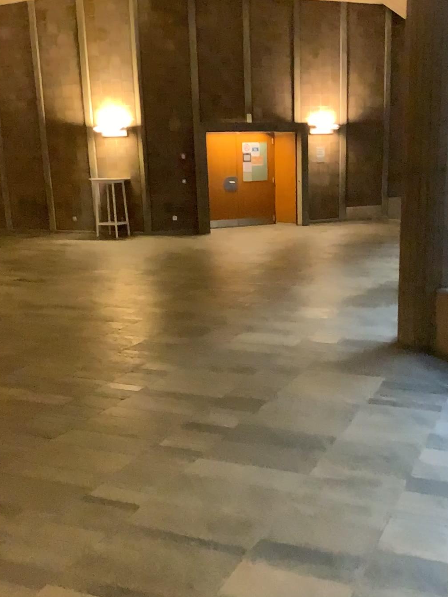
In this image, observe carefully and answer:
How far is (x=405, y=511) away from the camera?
296cm

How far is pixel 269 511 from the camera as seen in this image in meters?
3.03

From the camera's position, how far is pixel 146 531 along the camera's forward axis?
2.90 metres

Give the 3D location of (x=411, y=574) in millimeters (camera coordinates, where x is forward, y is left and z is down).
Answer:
(2505, -686, 1010)

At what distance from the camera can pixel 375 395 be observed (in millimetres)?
4439

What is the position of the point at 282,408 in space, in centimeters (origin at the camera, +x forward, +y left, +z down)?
(427, -36, 68)

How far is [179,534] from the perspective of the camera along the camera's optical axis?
2866 mm

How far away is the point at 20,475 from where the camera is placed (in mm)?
3480

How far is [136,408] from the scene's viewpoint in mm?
4380

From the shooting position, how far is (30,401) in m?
4.56

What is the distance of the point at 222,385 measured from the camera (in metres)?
4.73
